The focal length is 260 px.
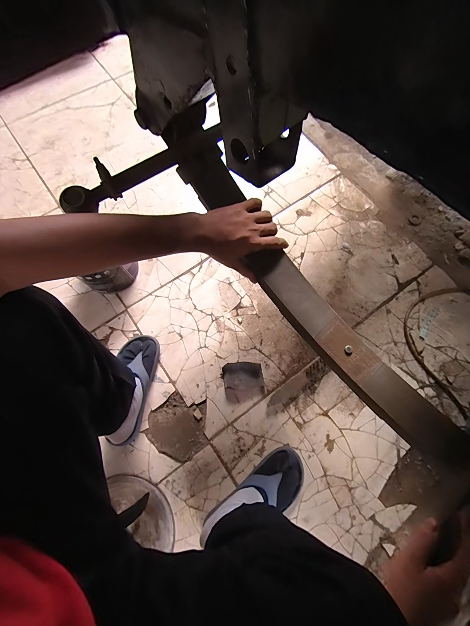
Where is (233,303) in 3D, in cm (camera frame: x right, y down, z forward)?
(-0.4, -2.5, 71.3)

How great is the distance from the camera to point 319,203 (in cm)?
79.1

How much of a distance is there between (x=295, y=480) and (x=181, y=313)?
475 mm

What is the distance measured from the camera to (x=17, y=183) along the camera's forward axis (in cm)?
76.5

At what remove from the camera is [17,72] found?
0.23 metres

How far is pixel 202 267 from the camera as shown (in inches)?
28.99

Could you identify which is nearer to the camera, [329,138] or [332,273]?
[332,273]

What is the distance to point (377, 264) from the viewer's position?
73.4cm

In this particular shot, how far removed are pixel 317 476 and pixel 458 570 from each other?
1.083ft

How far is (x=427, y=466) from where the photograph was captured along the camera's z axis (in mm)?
612

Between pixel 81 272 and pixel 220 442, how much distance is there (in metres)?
0.49

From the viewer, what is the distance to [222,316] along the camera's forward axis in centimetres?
70.1

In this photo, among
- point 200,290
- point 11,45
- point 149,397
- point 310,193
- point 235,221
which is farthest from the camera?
point 310,193

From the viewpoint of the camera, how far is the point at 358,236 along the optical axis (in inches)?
29.80

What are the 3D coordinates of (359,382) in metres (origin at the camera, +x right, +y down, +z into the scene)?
(0.203, 0.114, 0.423)

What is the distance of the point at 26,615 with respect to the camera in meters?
0.21

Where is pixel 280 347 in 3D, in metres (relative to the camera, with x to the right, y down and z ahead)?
(0.119, 0.090, 0.680)

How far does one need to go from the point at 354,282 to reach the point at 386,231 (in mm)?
196

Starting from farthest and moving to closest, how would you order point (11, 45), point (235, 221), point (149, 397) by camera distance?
point (149, 397) > point (235, 221) > point (11, 45)

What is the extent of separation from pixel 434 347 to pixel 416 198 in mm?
451

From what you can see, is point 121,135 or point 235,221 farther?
point 121,135

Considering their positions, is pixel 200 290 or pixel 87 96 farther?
pixel 87 96

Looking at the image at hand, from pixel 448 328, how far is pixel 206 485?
721mm
